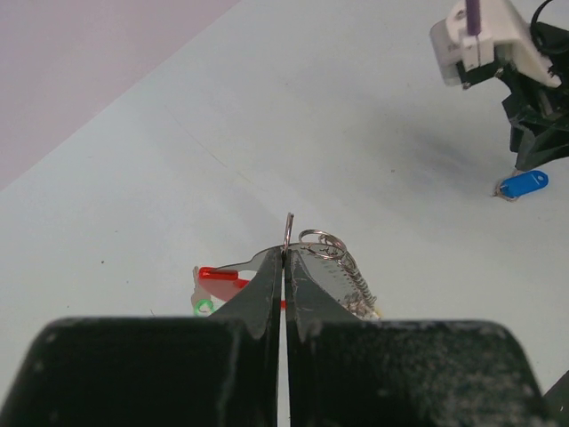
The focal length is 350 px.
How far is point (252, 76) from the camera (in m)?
0.548
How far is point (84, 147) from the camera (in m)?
0.579
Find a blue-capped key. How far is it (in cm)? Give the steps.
Pixel: (526, 182)
Edges: (497, 194), (546, 175)
Size in the image = √((546 − 497)² + (194 − 175)²) = 53 px
Actual size ≈ 5.3 cm
Depth = focal length × actual size / size in the image = 350 × 5.3 / 53 = 35.0 cm
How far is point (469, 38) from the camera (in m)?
0.207
